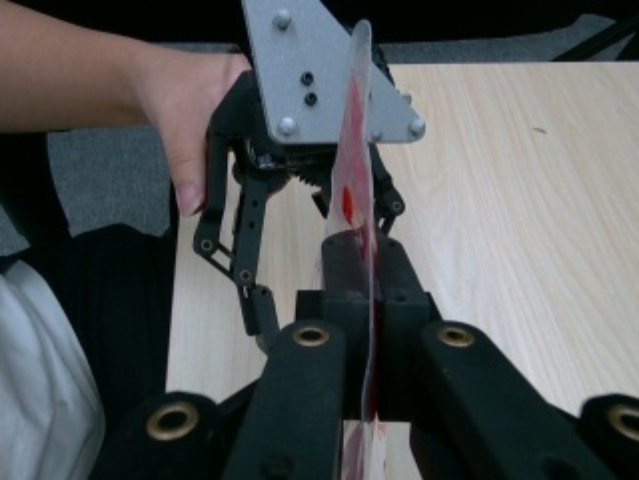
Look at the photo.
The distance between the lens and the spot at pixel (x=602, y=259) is 39 centimeters.
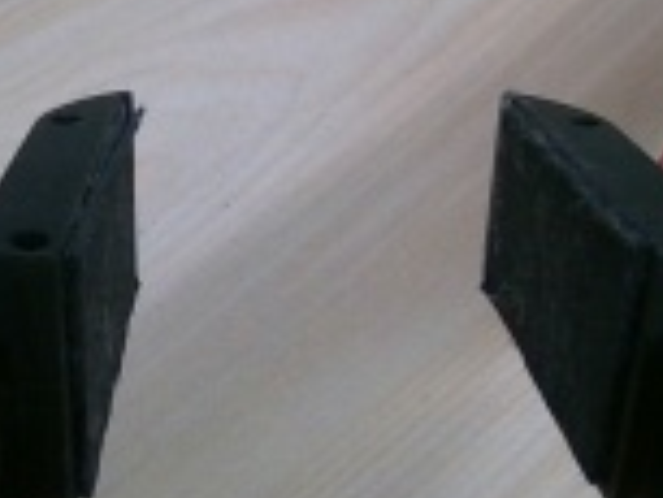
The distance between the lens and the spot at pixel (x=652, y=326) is 8 centimeters.
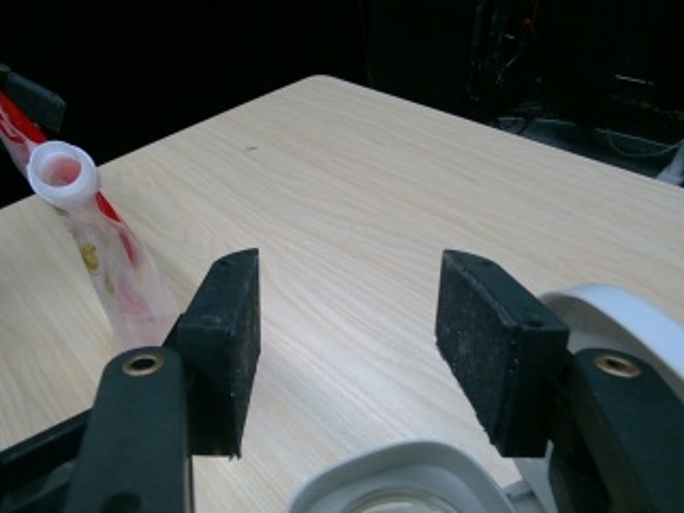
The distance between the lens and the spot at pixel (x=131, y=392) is 6 centimeters.
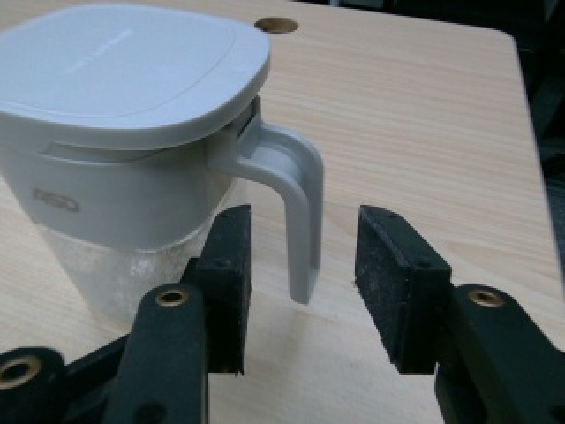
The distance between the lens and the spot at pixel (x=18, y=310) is 18 centimeters.
